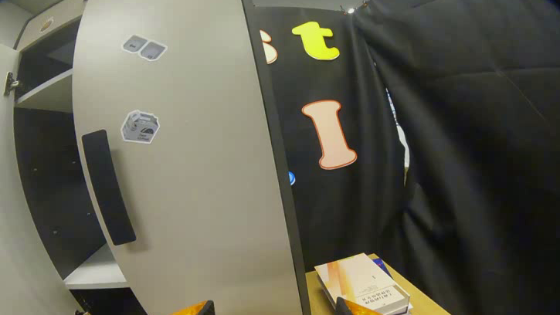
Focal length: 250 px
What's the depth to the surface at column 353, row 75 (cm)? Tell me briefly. Looks like 102.5 centimetres.
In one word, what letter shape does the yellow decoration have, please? T
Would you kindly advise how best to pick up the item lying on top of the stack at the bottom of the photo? Grip it gently by its opposite edges and lift it level, so that the things beneath it stay in place.
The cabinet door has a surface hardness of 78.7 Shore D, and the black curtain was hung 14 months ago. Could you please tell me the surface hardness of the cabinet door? The cabinet door has a surface hardness of 78.7 Shore D.
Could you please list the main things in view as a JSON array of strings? ["cabinet with an open door", "black handle", "stickers", "black curtain", "letter decorations", "books", "gripper tips"]
